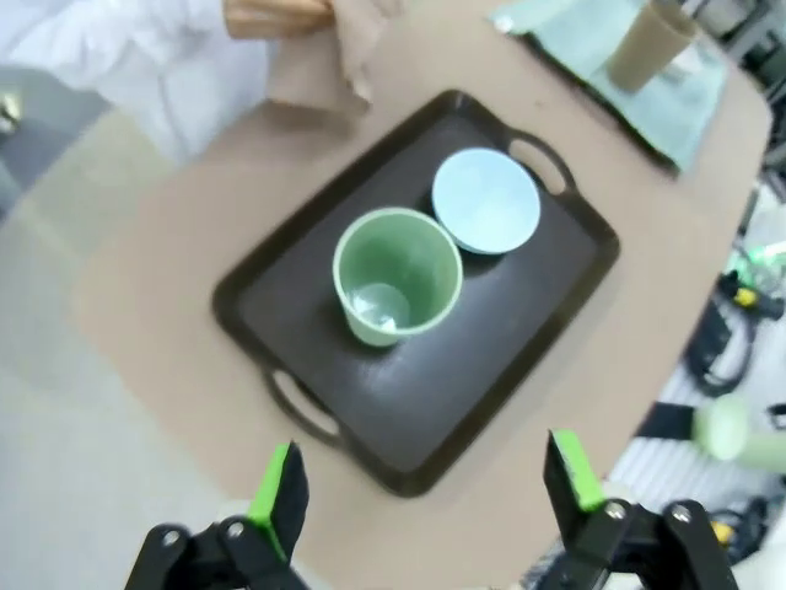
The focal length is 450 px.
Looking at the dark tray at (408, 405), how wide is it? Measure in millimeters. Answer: 282 mm
